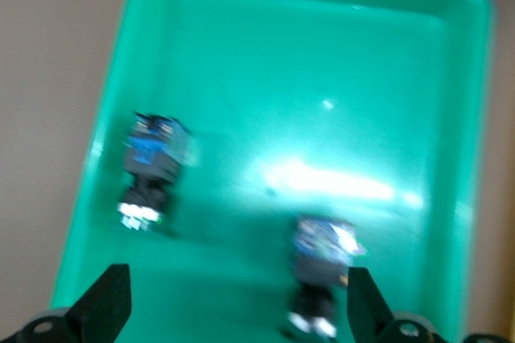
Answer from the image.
### How much reach is still needed along the approach axis to get level with the matching green plastic tray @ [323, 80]?
0.116 meters

### Sideways and up-down adjustment to point the claw at the matching green plastic tray?
0.053 meters to the right, 0.091 meters up

